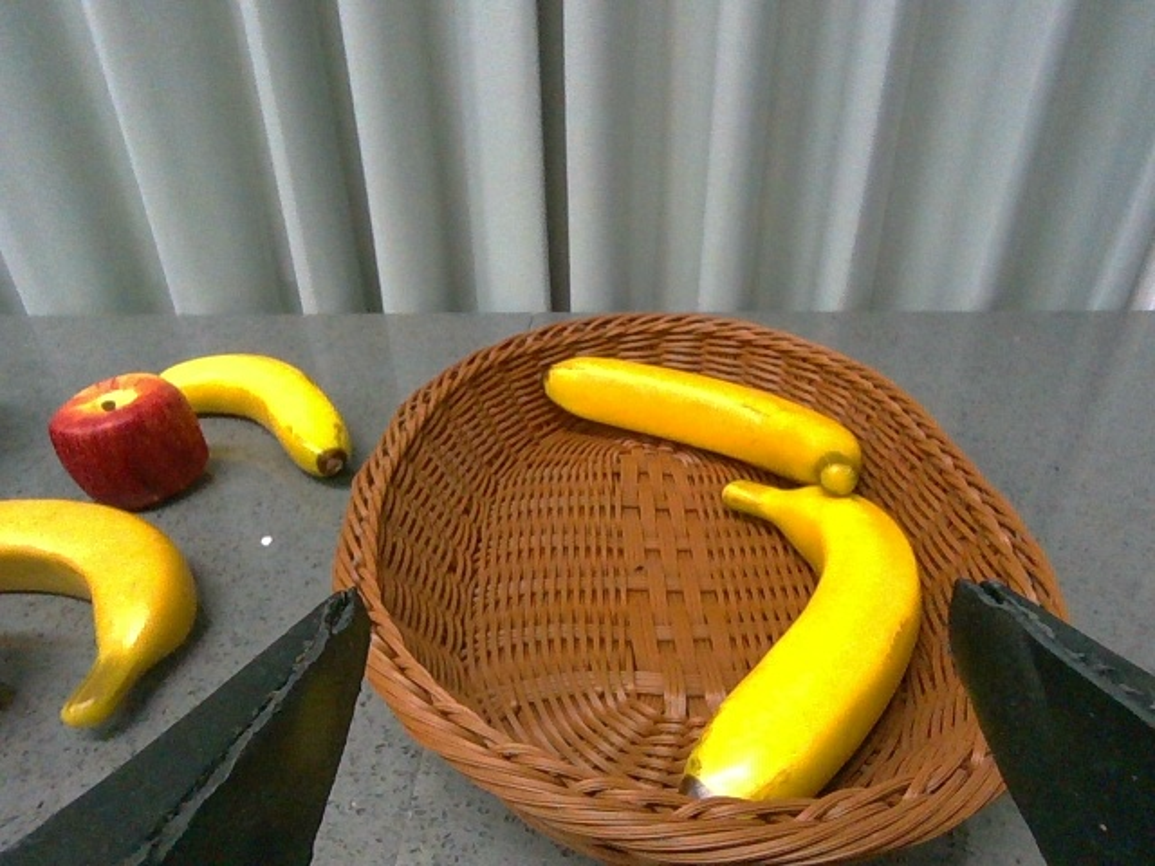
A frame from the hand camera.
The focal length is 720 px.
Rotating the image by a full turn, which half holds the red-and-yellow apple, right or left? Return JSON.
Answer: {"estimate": "left"}
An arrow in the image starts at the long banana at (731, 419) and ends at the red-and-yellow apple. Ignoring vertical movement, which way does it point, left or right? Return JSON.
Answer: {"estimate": "left"}
